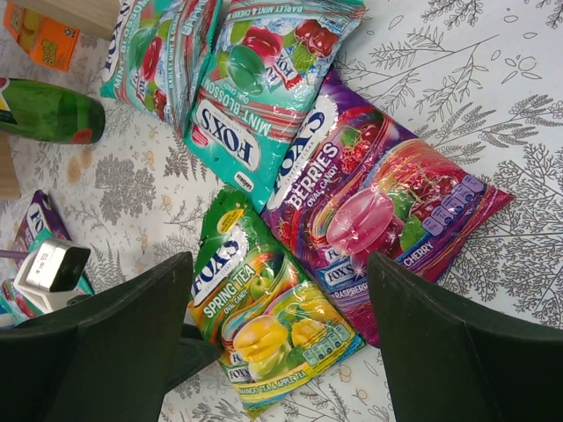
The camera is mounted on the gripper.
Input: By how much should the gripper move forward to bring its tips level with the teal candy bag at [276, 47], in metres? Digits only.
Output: 0.175
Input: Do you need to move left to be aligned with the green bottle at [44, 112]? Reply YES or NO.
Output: YES
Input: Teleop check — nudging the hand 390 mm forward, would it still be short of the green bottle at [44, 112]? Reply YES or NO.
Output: NO
